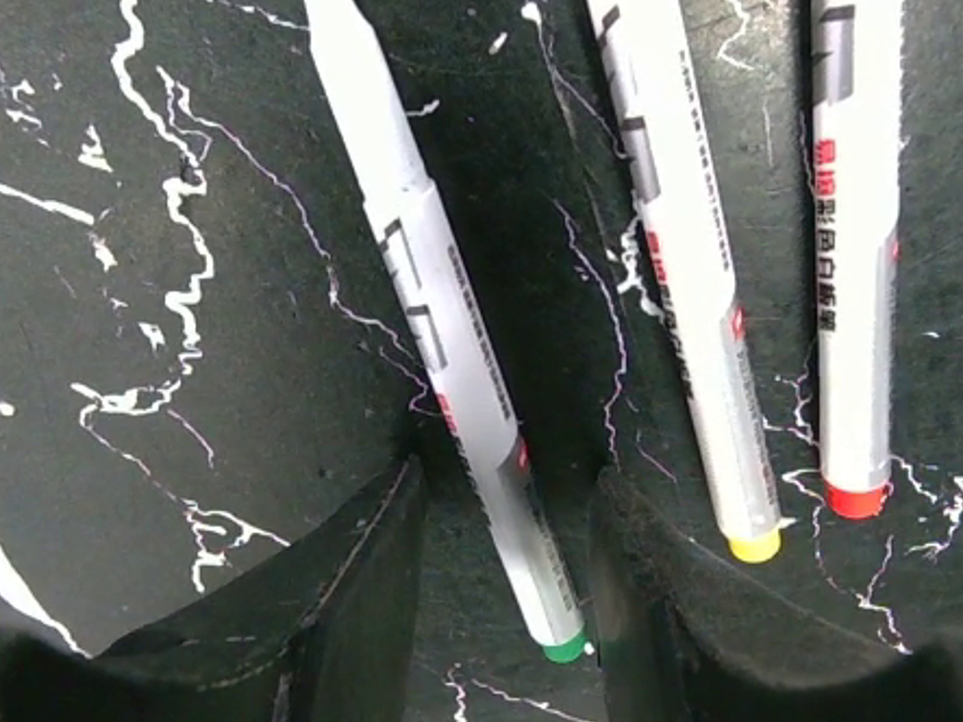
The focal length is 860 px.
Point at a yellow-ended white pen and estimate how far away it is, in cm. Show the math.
Pixel: (670, 229)
Edges: (635, 204), (716, 187)
Apparent size = sqrt((716 - 635)^2 + (204 - 187)^2) = 83 px
Real size: about 1.1 cm
Distance = focal length * real size / apparent size = 860 * 1.1 / 83 = 11.4 cm
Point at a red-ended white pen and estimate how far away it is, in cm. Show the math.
Pixel: (855, 164)
Edges: (814, 178), (898, 178)
Apparent size = 898 - 814 = 84 px
Real size: about 1.0 cm
Distance = focal length * real size / apparent size = 860 * 1.0 / 84 = 10.2 cm
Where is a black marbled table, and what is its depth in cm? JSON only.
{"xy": [94, 164], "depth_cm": 11.4}
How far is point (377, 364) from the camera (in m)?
0.135
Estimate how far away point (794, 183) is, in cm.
11.7
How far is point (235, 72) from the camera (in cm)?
10.7
